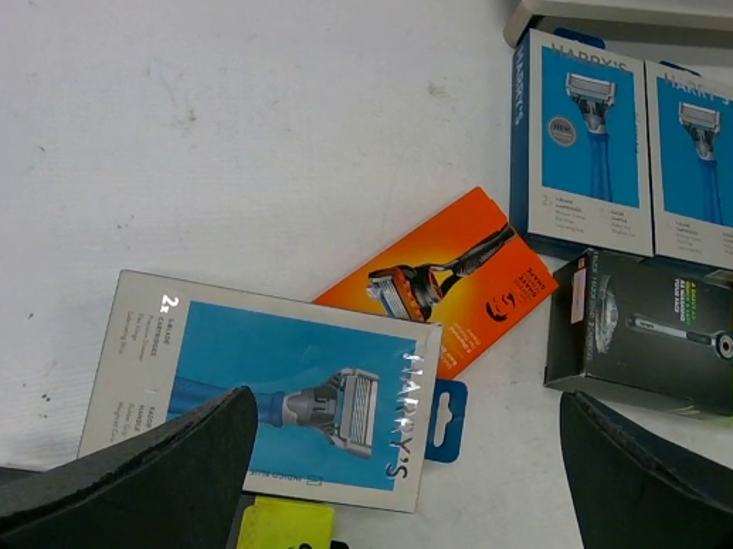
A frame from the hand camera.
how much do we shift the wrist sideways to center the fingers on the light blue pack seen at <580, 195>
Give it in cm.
right 12.1
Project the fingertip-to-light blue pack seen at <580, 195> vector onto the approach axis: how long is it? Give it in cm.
28.3
